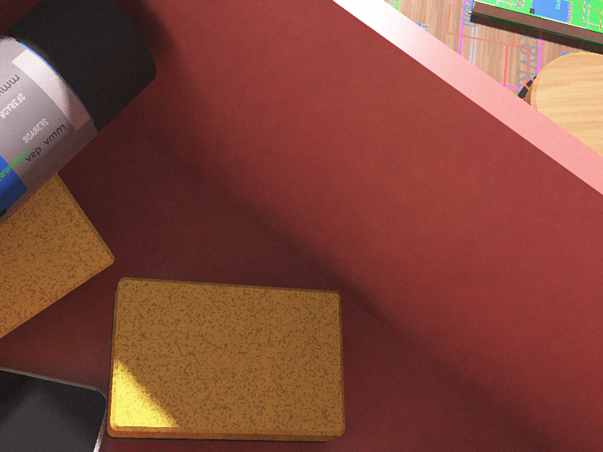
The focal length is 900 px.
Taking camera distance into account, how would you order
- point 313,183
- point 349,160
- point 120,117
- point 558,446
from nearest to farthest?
point 349,160
point 313,183
point 558,446
point 120,117

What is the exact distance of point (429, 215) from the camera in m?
0.379

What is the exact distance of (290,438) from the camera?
44.6cm

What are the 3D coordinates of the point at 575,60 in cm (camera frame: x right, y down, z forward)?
(14.1, -8.5, 46.2)

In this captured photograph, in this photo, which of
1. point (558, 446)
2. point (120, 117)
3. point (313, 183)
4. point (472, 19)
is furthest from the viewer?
point (472, 19)

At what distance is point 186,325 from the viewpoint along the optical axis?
0.438 metres

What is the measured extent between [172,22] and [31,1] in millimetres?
88

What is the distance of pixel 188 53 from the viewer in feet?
1.365

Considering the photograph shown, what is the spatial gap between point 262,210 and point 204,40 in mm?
123

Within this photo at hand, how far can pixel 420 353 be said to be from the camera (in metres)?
0.493

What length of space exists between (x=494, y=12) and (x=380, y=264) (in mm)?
237

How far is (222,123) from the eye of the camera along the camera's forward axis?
0.446 meters

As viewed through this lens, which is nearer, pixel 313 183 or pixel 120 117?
pixel 313 183

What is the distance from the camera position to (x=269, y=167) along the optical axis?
1.469 ft

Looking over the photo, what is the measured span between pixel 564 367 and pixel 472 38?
267 millimetres

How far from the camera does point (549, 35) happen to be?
1.963 ft

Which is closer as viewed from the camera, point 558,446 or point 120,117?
point 558,446

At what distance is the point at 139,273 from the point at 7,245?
0.086 meters

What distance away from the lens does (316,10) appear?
326mm

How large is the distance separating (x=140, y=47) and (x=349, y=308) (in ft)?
0.618

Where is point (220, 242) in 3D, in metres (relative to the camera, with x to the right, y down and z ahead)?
(-0.046, 0.010, 0.507)

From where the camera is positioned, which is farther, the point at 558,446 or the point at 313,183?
the point at 558,446

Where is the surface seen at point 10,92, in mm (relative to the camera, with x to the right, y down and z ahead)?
(-121, -56, 372)
